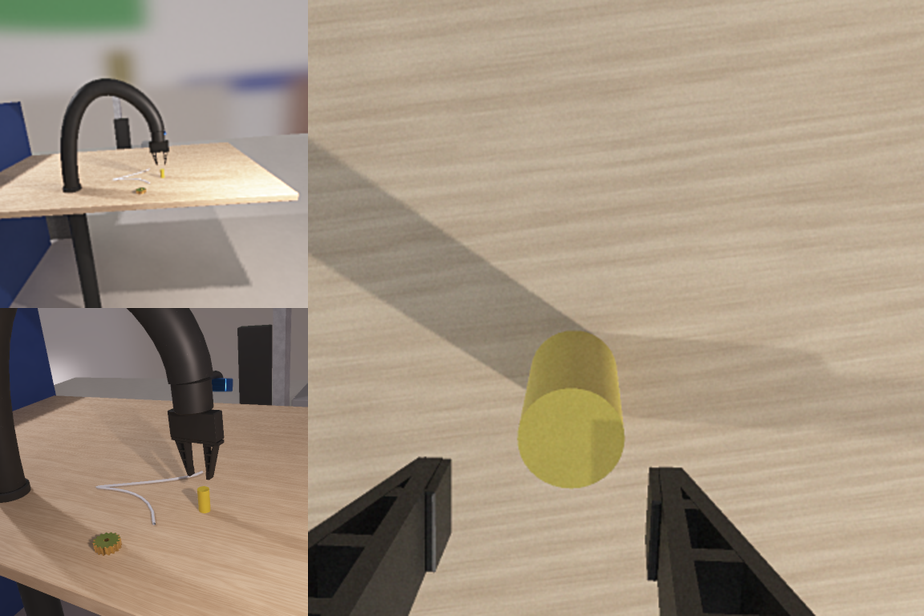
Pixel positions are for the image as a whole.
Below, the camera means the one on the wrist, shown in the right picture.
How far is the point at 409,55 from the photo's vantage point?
0.195m

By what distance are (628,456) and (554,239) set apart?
0.062 metres

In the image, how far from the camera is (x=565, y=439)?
0.172 meters

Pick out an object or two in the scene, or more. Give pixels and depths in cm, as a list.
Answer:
- cylinder [572,411]: 17.1 cm

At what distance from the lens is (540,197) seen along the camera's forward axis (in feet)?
0.670

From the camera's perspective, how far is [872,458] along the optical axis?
0.224 m

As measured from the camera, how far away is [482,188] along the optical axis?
203 millimetres

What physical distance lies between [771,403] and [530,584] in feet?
0.274

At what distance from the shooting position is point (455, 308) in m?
0.210

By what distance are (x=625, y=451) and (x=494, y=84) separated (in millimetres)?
100

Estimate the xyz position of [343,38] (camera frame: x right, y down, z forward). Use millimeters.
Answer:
(-63, -63, 194)

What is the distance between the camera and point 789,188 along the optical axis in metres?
0.206

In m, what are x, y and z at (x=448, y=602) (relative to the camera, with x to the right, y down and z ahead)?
(-0.046, 0.082, 0.230)

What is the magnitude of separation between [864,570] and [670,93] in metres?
0.142

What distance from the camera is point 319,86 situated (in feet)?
0.644
